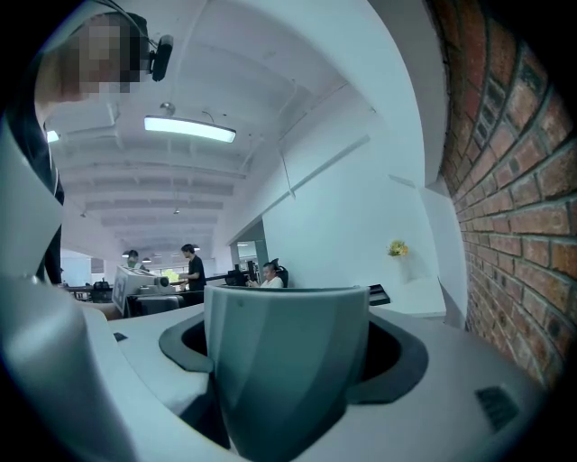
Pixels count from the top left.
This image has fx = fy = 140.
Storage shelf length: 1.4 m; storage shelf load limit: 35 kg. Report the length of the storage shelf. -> The storage shelf is 1.4 m long.
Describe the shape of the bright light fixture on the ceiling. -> It is a long, narrow rectangle.
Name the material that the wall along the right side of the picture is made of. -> Red-brown brick
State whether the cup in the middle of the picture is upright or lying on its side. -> The cup is upright.
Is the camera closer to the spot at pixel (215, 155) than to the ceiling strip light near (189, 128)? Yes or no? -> no
